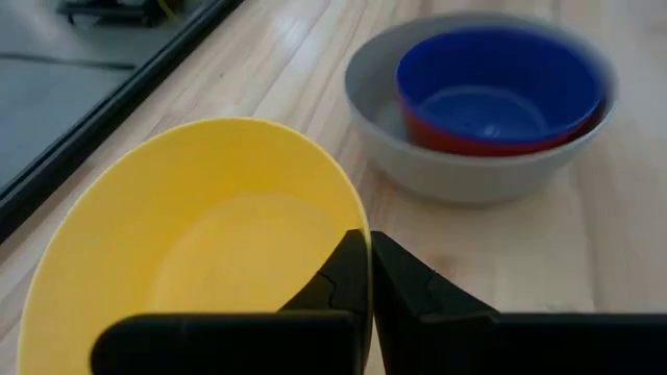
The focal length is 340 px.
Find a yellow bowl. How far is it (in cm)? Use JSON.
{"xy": [202, 230], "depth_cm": 14.3}
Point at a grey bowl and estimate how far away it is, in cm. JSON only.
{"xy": [460, 178], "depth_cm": 17.5}
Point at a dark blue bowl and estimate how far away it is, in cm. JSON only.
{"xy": [501, 86], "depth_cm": 25.0}
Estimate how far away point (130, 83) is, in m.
0.334
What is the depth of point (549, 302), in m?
0.172
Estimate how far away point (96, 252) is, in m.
0.125
